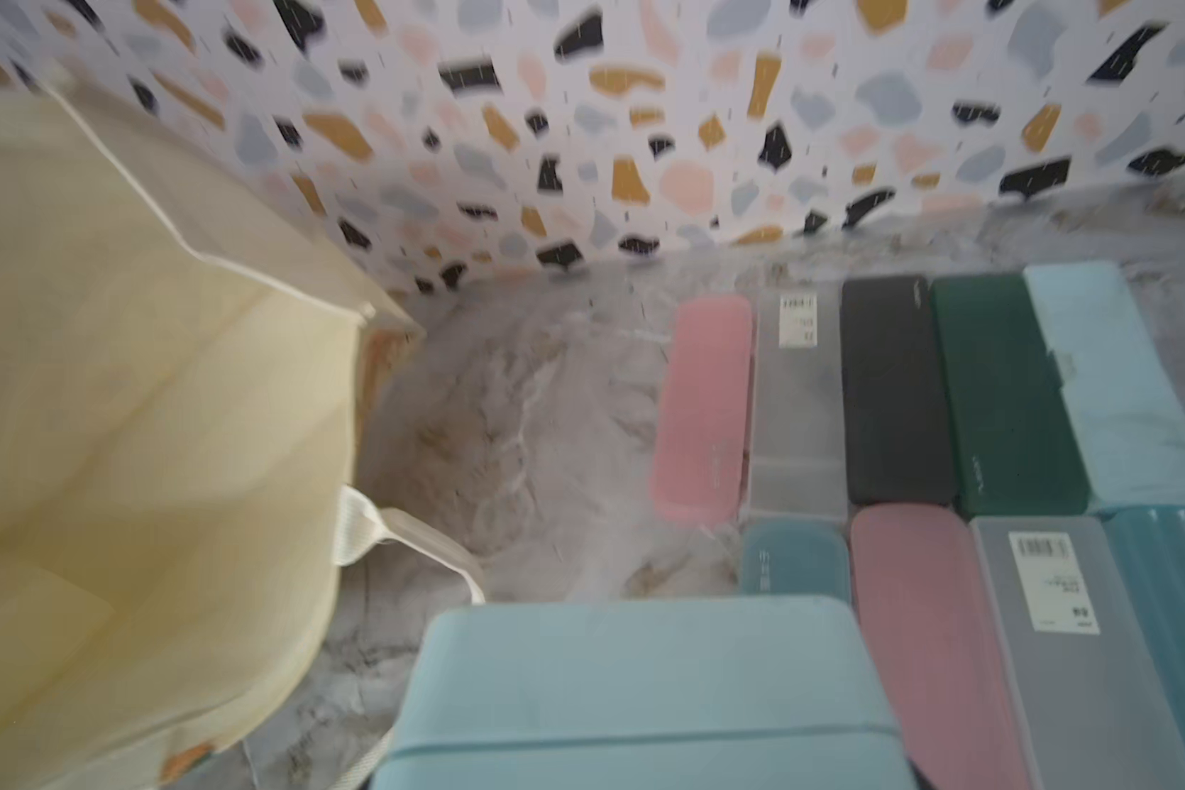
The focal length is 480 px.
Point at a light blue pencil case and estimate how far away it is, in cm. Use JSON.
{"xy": [1129, 421], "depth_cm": 32.1}
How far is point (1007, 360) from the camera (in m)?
0.359
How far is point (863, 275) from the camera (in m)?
0.467
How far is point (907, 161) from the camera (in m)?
0.470
